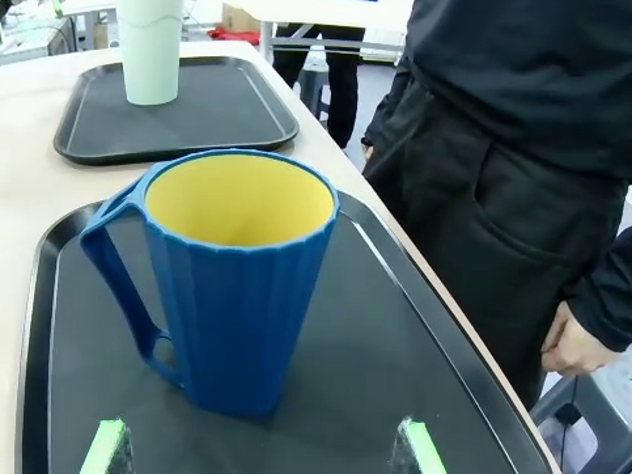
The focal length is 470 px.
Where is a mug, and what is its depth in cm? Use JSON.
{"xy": [232, 280], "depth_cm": 16.7}
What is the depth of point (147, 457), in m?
0.225
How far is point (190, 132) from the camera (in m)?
0.496
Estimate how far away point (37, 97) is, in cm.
59.5
